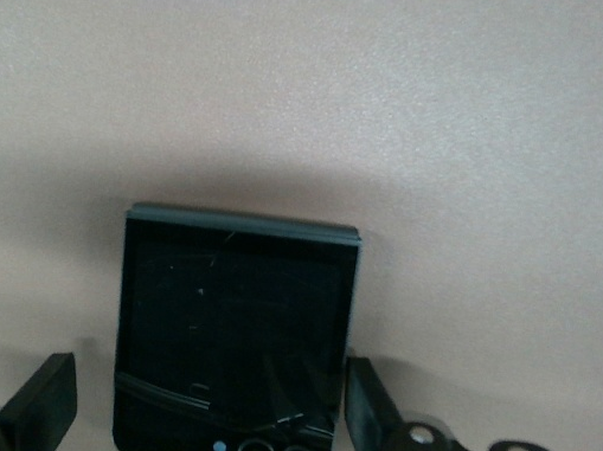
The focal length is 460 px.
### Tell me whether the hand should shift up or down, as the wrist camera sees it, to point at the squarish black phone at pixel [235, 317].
up

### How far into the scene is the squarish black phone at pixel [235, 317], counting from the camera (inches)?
about 5 inches

